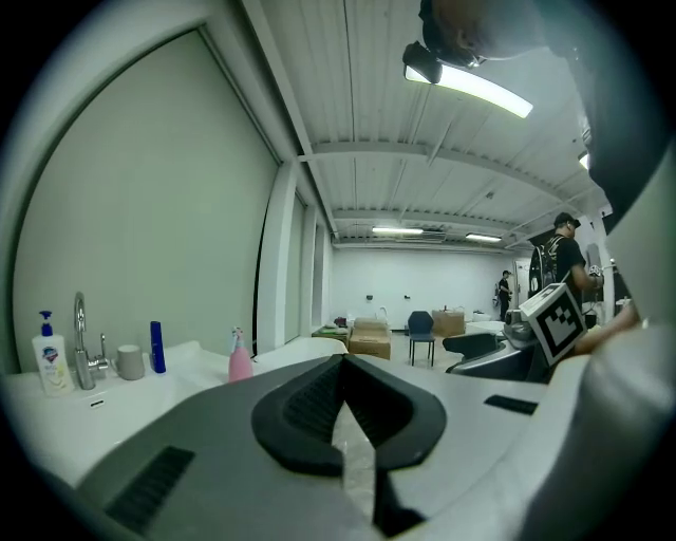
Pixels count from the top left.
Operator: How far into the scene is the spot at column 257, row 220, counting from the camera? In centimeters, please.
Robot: ~133 cm.
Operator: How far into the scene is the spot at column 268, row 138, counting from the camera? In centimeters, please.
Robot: ~126 cm.
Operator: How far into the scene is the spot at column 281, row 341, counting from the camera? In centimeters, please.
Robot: ~143 cm.
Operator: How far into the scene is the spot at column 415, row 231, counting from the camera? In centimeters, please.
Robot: ~333 cm.
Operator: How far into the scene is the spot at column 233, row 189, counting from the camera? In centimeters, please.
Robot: ~98 cm.
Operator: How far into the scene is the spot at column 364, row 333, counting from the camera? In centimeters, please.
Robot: ~232 cm.
